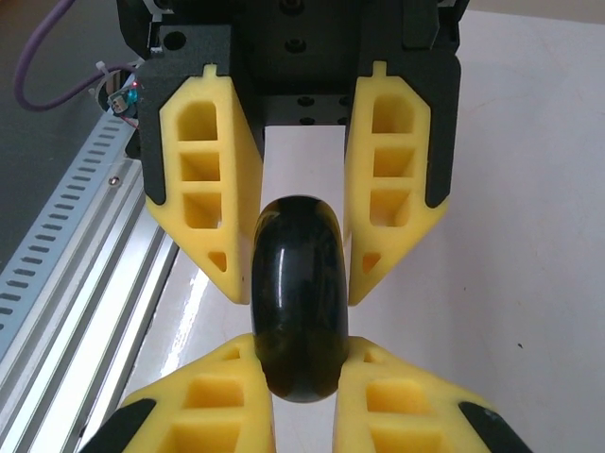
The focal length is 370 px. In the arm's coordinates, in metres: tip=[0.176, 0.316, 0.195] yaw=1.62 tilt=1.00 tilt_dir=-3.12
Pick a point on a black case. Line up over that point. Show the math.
Black case: pixel (300, 302)
Spot straight below the gripper: (305, 359)
Gap right in the image ≈ -0.003 m
Gap up in the image ≈ 0.006 m
Image right, in the arm's axes = (cos(yaw), sin(yaw)) = (cos(1.62), sin(1.62)) = (-0.049, 0.999)
Image up, in the arm's axes = (-sin(yaw), cos(yaw)) = (-0.999, -0.049)
Move = gap right × image right + gap up × image up = -0.003 × (-0.049, 0.999) + 0.006 × (-0.999, -0.049) = (-0.006, -0.003) m
Goal = tip + move = (0.176, 0.316) + (-0.006, -0.003) = (0.170, 0.313) m
Length of the move = √((-0.006)² + (-0.003)²) = 0.007 m
Already lined up (within 0.02 m)? 0.007 < 0.02, so yes
